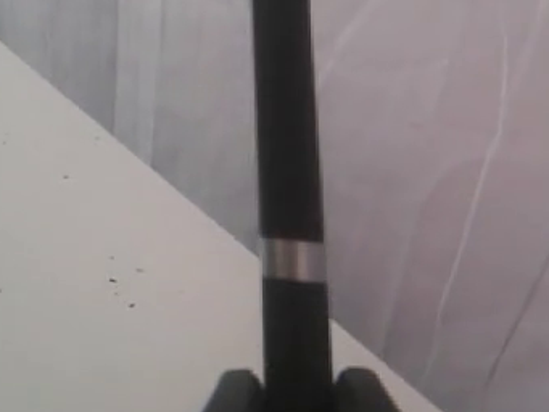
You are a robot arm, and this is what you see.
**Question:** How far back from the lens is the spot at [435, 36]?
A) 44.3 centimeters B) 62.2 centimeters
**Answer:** A

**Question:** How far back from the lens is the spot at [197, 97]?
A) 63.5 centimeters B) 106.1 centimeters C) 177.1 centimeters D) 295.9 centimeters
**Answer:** A

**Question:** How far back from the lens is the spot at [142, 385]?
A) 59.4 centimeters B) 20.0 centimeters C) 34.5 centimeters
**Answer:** C

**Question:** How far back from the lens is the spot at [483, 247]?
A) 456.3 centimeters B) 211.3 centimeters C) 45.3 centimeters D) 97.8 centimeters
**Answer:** C

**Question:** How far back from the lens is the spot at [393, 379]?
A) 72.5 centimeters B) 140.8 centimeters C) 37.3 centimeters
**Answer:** C

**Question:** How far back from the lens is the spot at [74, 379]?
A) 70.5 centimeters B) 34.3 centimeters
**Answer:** B

